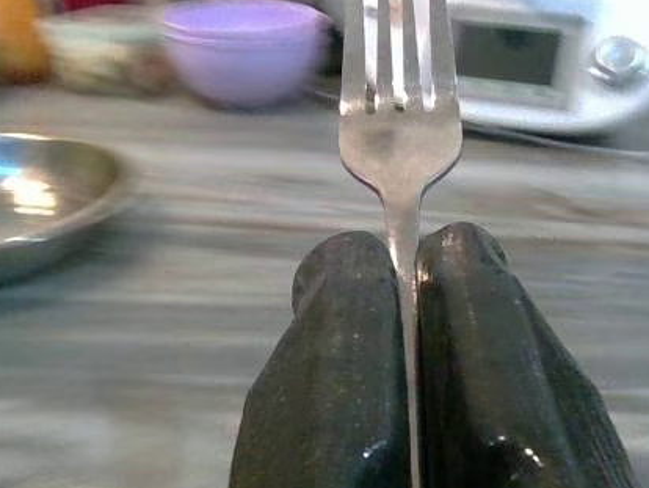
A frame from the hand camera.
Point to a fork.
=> <400, 145>
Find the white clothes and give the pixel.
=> I don't see the white clothes anywhere in the frame.
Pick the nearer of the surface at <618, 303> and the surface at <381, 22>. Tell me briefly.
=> Should be the surface at <381, 22>.
